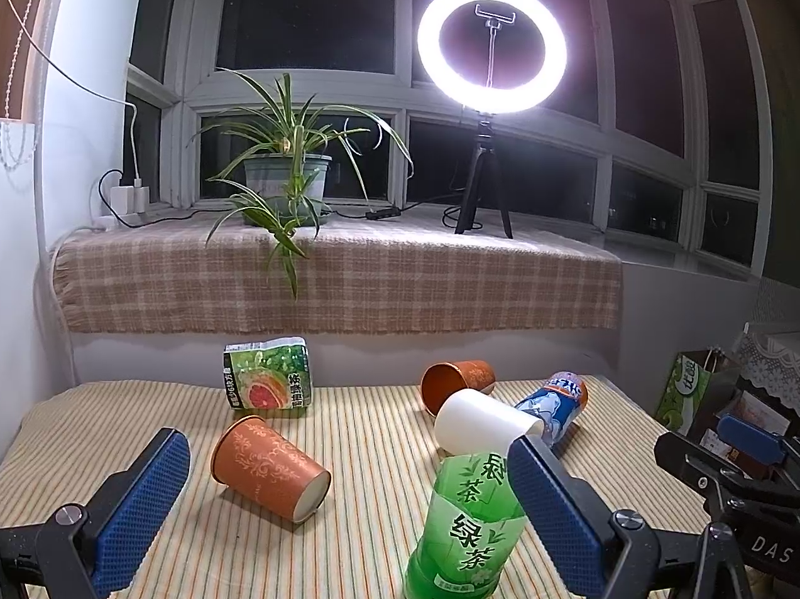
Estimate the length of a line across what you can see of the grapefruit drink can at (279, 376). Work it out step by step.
Actual size: about 9.4 cm
Endpoints: (225, 382), (310, 373)
Size in the image = sqrt((310 - 225)^2 + (382 - 373)^2) = 85 px
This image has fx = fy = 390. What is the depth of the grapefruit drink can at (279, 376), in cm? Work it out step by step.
Depth = focal length * actual size / size in the image = 390 * 9.4 / 85 = 43.1 cm
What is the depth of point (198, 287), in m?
0.486
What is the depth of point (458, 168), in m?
1.206
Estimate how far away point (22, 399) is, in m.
0.390
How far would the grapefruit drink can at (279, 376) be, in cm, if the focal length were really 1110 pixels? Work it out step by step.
Depth = focal length * actual size / size in the image = 1110 * 9.4 / 85 = 122.8 cm
